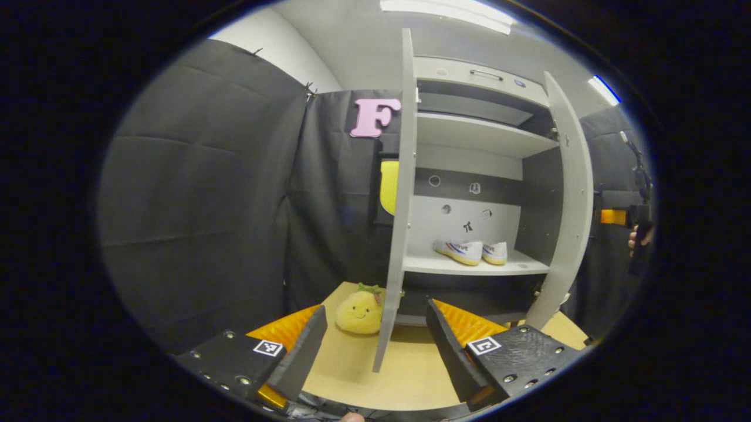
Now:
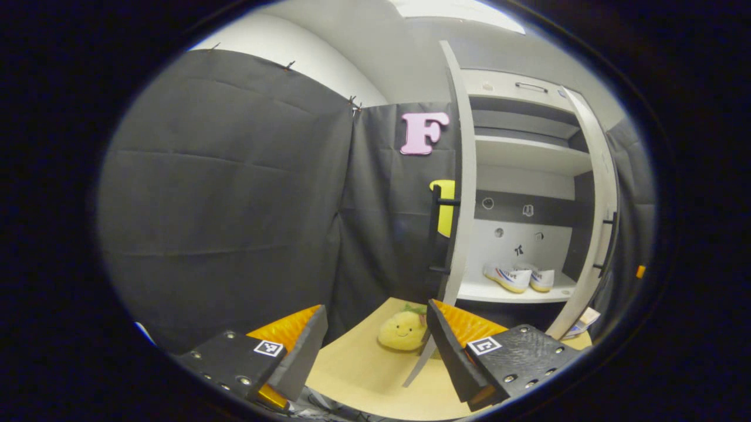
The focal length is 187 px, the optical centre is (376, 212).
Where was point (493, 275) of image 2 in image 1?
[443, 249]
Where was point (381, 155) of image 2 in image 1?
[330, 137]
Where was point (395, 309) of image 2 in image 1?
[349, 290]
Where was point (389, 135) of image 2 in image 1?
[340, 119]
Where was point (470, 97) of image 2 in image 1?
[420, 80]
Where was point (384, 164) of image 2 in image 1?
[333, 146]
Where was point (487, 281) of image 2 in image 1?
[438, 255]
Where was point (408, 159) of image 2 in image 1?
[357, 141]
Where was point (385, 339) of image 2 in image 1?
[343, 322]
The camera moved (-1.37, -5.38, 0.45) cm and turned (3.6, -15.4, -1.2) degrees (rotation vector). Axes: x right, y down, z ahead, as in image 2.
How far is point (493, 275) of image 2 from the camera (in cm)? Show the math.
Match in image 1: (443, 249)
Lens distortion: too large to triangulate
Estimated depth: about 50.9 cm
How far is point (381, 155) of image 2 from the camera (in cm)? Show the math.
Match in image 1: (330, 137)
Lens distortion: too large to triangulate
Estimated depth: about 111.6 cm
